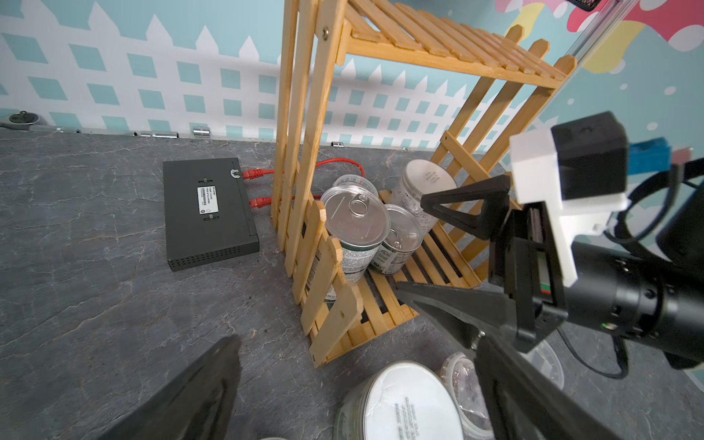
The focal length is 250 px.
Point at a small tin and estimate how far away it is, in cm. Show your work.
Location: (404, 239)
Edge pixels: (390, 274), (407, 210)
Size in pixels = √((407 − 390)² + (274 − 210)²) = 66 px
True size ≈ 9.0 cm
Distance from the camera = focal length × true size / size in pixels = 250 × 9.0 / 66 = 34.1 cm
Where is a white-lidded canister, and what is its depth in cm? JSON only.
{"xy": [424, 176], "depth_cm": 36.3}
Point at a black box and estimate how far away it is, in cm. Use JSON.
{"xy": [211, 231], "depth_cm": 31.0}
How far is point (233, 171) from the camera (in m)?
0.379
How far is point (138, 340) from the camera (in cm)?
24.5
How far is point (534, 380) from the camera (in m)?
0.068
